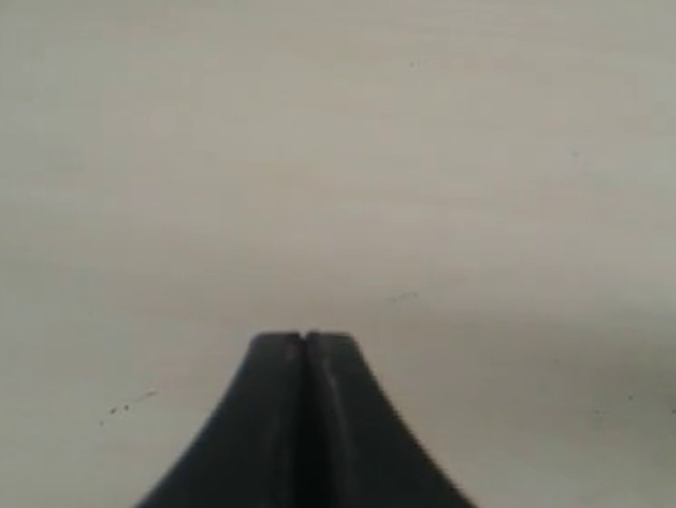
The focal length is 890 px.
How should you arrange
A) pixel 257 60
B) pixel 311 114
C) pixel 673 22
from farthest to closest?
pixel 673 22 → pixel 257 60 → pixel 311 114

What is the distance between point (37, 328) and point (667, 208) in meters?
0.297

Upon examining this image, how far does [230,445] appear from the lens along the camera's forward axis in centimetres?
8.8

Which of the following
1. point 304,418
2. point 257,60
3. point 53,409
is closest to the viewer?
point 304,418

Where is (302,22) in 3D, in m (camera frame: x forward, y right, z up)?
(0.574, -0.023, 0.152)

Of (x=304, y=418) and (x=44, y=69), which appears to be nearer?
(x=304, y=418)

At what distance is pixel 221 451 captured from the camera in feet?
0.287

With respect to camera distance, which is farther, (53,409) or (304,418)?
(53,409)

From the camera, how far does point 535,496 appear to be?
1.037ft

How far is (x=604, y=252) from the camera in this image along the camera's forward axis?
41.4cm

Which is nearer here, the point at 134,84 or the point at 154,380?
the point at 154,380

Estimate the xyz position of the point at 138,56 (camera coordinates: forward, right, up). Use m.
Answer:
(0.529, -0.122, 0.120)

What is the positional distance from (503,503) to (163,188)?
0.709ft

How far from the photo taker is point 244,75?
518mm

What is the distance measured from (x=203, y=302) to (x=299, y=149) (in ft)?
0.399

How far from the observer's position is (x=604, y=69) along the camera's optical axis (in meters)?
0.543

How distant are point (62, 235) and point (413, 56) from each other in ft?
0.825

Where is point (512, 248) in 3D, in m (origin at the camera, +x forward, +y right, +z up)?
(0.412, 0.079, 0.003)

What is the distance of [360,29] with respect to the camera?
1.868 feet

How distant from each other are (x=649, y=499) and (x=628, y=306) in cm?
9.5

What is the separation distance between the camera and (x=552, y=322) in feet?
1.242

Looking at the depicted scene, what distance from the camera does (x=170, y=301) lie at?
14.75 inches

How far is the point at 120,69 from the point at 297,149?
0.434 ft
